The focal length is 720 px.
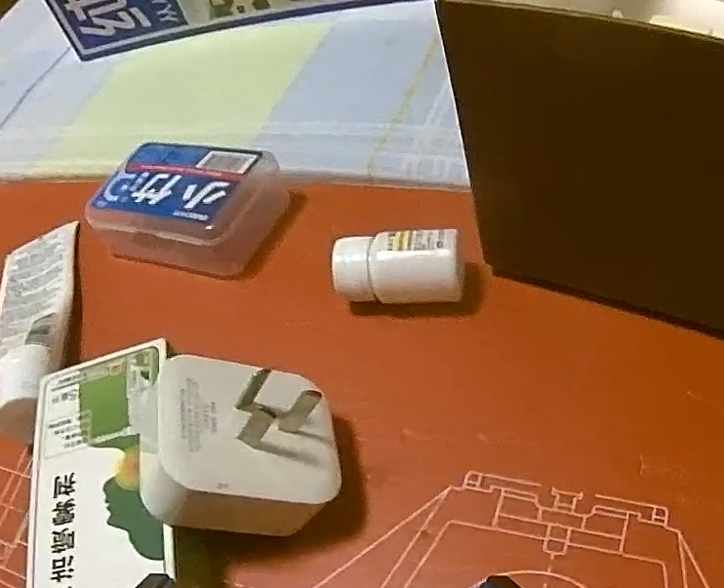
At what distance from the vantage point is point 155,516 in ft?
0.68

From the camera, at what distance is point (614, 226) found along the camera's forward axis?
0.23 m

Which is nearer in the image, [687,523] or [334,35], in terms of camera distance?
[687,523]

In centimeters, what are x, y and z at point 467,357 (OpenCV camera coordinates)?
(3.8, 2.2, 26.1)

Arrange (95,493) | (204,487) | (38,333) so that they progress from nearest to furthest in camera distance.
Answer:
(204,487) → (95,493) → (38,333)

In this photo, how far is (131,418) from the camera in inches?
9.34

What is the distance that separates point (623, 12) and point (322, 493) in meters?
0.32

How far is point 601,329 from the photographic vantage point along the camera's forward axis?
0.26 m

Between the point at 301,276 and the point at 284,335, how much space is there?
0.03 m

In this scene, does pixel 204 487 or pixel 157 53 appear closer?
pixel 204 487

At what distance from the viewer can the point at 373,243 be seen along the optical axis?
27.1 centimetres

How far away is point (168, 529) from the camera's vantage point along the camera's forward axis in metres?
0.21

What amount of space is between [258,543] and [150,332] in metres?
0.12

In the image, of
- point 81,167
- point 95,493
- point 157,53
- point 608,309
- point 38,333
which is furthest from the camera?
point 157,53

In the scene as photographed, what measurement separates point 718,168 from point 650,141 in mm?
21

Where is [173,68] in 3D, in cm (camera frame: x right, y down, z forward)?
(-11.7, -14.6, 43.9)

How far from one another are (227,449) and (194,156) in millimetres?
168

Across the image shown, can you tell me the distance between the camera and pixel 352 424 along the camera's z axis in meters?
0.25

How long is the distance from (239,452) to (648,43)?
160 mm

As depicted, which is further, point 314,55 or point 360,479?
point 314,55

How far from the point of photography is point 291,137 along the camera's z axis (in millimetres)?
362

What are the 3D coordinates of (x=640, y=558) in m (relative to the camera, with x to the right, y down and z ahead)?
(0.086, 0.077, 0.200)

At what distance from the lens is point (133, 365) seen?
25.3 cm
